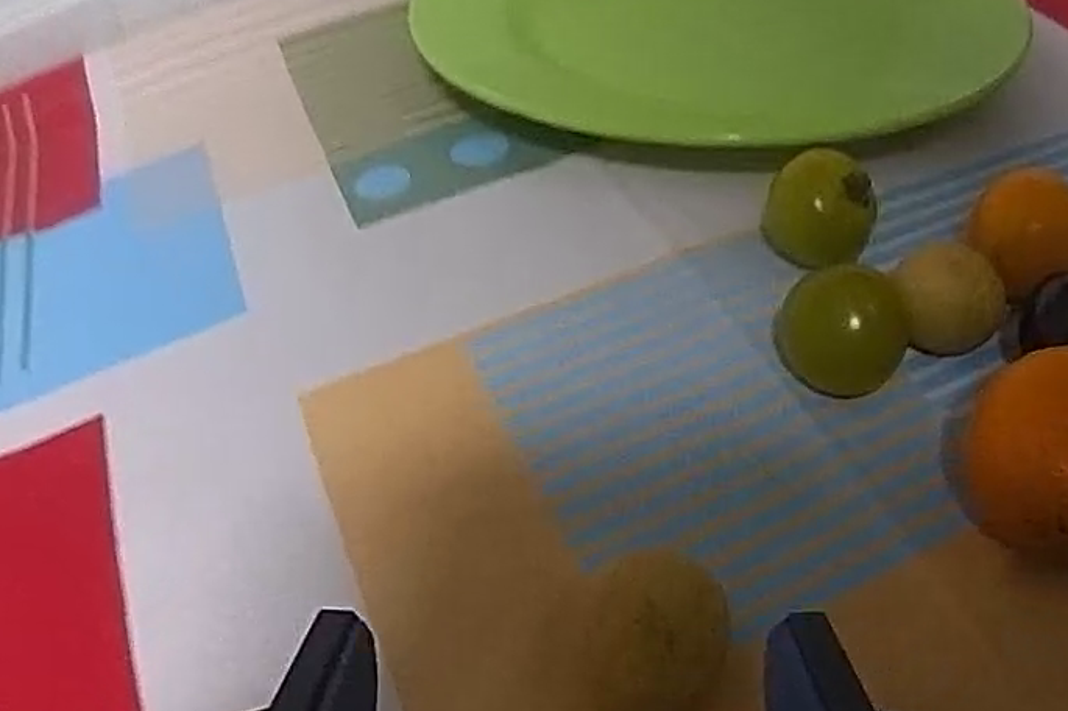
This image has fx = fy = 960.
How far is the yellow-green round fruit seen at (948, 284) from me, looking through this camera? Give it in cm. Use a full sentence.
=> The distance from the camera to the yellow-green round fruit seen at (948, 284) is 19.7 cm.
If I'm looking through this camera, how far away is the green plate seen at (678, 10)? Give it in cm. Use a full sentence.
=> From the viewpoint of this photo, the green plate seen at (678, 10) is 32.8 cm away.
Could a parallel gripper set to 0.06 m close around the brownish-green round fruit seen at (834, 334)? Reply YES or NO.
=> YES
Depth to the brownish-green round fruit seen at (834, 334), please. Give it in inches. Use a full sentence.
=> Seen from the camera, the brownish-green round fruit seen at (834, 334) lies at a depth of 7.6 in.
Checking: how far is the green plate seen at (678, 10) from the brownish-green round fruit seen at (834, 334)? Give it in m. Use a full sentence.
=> distance from the green plate seen at (678, 10) to the brownish-green round fruit seen at (834, 334) is roughly 0.186 m
